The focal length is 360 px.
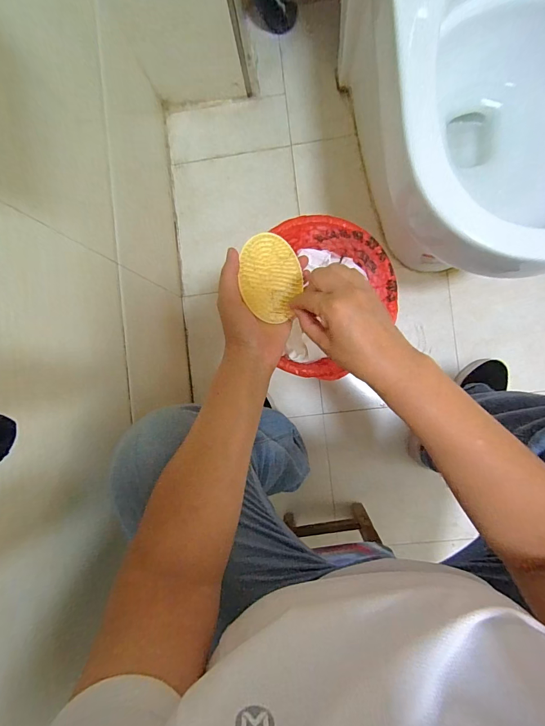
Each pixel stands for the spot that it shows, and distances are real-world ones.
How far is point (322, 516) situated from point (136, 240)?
0.681m

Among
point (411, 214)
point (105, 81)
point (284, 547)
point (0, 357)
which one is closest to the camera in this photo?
point (0, 357)

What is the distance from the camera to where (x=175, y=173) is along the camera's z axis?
2.718 ft

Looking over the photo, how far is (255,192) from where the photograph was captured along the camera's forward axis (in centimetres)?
82.9

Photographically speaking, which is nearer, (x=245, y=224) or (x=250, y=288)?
(x=250, y=288)

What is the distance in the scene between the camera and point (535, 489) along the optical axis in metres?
0.276

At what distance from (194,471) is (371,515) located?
612 millimetres

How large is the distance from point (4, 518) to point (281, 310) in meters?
0.324

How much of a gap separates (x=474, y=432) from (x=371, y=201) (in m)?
0.660

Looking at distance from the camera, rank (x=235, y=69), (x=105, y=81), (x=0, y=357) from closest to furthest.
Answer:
1. (x=0, y=357)
2. (x=105, y=81)
3. (x=235, y=69)

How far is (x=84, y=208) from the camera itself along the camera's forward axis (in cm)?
47.3

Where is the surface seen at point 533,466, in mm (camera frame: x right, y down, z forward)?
(211, 84, 290)

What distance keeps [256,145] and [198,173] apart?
147mm

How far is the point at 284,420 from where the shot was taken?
2.346ft

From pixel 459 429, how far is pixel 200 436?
0.224 meters

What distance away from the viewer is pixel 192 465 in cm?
32.3

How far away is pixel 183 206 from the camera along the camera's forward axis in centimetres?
83.4

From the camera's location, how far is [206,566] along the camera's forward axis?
30.2cm

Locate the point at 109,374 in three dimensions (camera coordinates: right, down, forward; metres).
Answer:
(-0.225, 0.016, 0.496)

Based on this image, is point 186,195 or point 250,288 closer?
point 250,288

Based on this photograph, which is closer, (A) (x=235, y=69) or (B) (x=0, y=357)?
(B) (x=0, y=357)

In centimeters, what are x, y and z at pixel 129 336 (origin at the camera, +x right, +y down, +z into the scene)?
(-22.2, -4.1, 55.9)

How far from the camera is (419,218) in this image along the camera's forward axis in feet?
1.651
